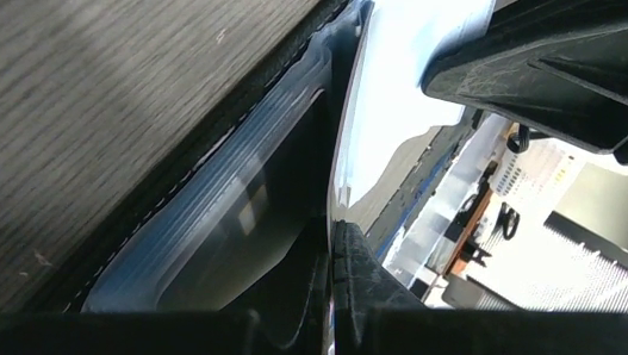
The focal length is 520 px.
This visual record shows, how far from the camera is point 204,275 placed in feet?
0.372

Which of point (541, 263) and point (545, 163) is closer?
point (545, 163)

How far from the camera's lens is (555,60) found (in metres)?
0.167

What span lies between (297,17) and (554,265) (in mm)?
4581

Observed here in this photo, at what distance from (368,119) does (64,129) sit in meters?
0.109

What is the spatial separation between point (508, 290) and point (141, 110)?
4.313 m

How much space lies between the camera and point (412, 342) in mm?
33

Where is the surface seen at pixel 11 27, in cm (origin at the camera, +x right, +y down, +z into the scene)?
(-3.2, -1.6, 5.5)

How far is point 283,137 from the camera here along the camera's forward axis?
0.117 metres

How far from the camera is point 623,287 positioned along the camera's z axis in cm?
410.8

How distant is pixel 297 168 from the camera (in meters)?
0.133

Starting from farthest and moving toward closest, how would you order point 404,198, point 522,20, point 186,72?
point 404,198
point 522,20
point 186,72

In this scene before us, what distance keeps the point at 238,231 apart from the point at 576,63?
5.04 inches

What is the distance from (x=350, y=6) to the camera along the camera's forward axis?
0.120 metres

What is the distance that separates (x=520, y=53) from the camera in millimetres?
163

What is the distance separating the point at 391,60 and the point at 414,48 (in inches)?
0.47

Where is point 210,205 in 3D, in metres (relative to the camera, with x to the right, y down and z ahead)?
(-0.020, 0.005, 0.102)

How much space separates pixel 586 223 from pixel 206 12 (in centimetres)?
485.4

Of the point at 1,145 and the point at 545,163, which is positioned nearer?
the point at 1,145

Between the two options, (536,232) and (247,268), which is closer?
(247,268)

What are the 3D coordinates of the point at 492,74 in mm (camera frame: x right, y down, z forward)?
(61, -35, 170)

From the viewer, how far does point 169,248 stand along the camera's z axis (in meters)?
0.097

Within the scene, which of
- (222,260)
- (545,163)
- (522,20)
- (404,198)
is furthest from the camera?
(545,163)
